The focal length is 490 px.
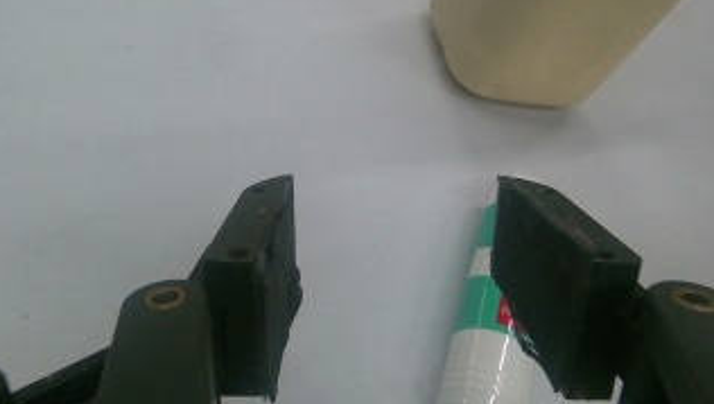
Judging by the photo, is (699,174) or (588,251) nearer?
(588,251)

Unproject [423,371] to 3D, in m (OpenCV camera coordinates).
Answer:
(0.022, 0.056, 0.162)

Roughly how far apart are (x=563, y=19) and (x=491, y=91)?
0.151 ft

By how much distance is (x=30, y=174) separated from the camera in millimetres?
160

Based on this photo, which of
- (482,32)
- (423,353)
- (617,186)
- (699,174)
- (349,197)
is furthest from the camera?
(699,174)

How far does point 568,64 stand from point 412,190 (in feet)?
0.317

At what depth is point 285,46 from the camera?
233 millimetres

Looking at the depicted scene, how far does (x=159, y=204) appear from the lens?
16.8 centimetres

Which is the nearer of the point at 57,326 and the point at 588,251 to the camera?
the point at 588,251

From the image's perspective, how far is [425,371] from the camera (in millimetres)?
162

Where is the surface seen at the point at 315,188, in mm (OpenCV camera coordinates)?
(-16, -5, 191)

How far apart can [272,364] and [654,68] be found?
0.341 metres

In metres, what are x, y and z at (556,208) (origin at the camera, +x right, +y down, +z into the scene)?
(0.036, 0.001, 0.089)

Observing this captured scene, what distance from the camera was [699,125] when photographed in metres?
0.302

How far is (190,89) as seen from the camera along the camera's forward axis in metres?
0.201

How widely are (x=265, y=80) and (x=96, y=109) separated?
0.070 m

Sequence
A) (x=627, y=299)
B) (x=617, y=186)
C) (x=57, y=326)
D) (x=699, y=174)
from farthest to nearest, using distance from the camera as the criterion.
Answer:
(x=699, y=174)
(x=617, y=186)
(x=57, y=326)
(x=627, y=299)

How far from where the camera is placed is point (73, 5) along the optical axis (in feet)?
0.683

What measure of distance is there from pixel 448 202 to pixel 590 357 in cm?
13.1

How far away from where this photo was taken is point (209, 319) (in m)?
0.067

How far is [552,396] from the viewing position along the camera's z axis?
17.0cm

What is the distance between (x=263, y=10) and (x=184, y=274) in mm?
147

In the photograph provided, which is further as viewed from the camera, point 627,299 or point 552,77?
point 552,77
